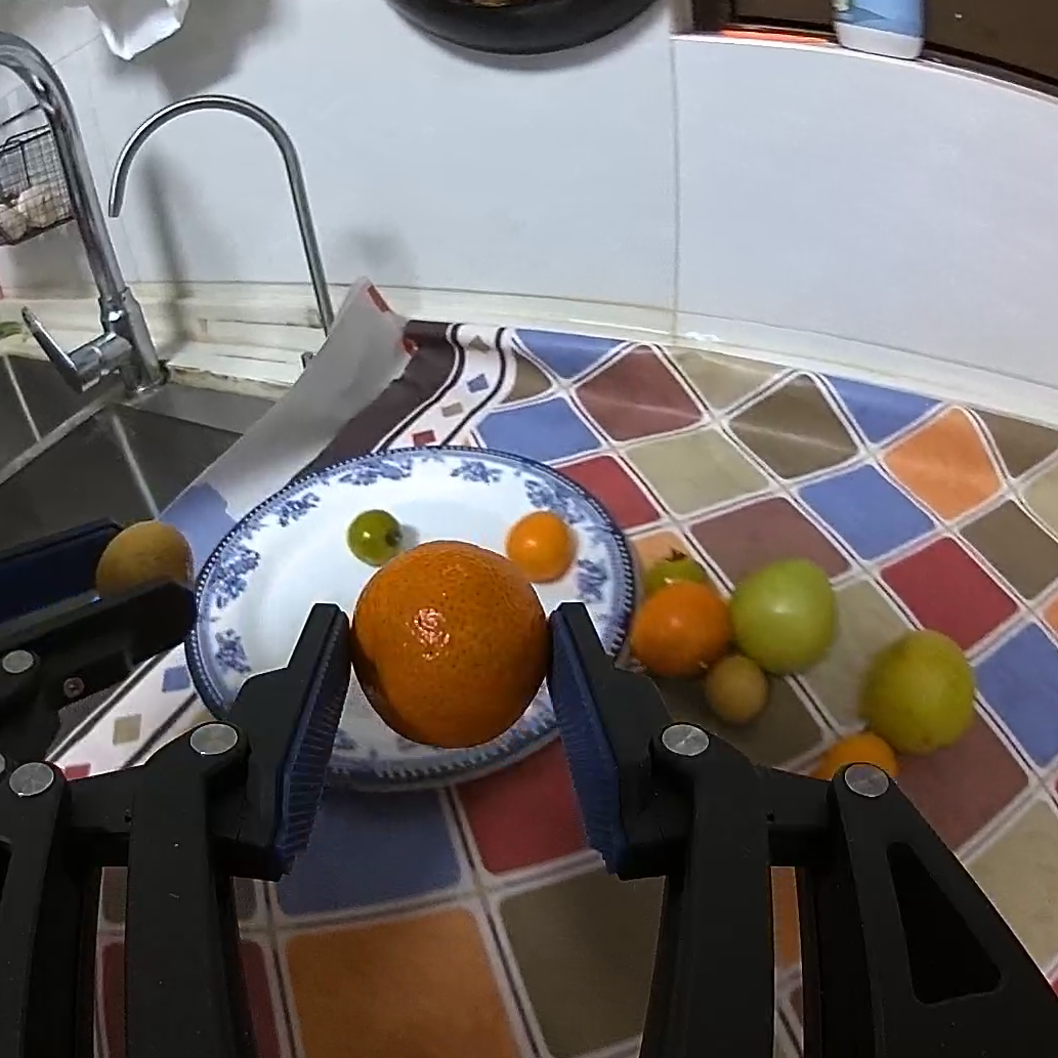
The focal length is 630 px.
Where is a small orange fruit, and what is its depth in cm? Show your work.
Pixel: (538, 542)
Edges: (518, 519), (566, 571)
Span in the image = √((566 − 518)² + (571 − 519)²) = 71 px
True span ≈ 3.4 cm
Distance from the camera = focal length × true span ÷ span in the image = 630 × 3.4 ÷ 71 = 30.2 cm
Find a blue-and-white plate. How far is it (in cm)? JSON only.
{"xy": [287, 560], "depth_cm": 33.4}
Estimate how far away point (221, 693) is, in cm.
25.3
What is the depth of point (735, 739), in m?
0.218
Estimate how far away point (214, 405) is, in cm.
54.9
